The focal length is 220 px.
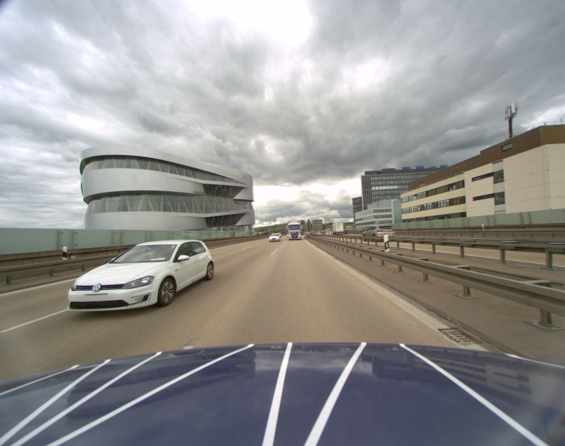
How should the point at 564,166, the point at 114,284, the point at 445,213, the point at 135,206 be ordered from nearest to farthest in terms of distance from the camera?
1. the point at 114,284
2. the point at 564,166
3. the point at 445,213
4. the point at 135,206

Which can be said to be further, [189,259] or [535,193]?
[535,193]

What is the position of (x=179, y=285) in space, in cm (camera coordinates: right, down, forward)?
(-256, 156, 544)

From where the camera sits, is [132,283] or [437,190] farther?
[437,190]

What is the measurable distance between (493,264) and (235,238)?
37.2 meters

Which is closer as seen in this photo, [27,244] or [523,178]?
[27,244]

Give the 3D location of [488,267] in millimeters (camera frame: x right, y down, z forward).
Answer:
(5446, 1196, 5505)

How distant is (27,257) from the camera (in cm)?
917

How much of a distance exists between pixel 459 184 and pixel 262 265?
2712 inches

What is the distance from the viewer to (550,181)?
105 ft

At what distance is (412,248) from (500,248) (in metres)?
6.08

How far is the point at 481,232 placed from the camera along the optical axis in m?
21.5

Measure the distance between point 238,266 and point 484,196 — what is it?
2110 inches

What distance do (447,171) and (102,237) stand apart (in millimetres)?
82680

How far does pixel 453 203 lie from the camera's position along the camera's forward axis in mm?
59798

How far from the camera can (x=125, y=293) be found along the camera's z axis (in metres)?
4.25

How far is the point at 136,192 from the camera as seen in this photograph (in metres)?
75.5

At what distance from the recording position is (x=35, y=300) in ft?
20.7

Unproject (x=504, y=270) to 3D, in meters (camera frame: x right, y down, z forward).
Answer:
(5.40, 1.16, 5.04)

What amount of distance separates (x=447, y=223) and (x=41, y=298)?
34.0m

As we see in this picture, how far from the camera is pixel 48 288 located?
7.86 metres

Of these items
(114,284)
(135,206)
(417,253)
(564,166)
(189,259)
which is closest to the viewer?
(114,284)

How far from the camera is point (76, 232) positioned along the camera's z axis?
445 inches
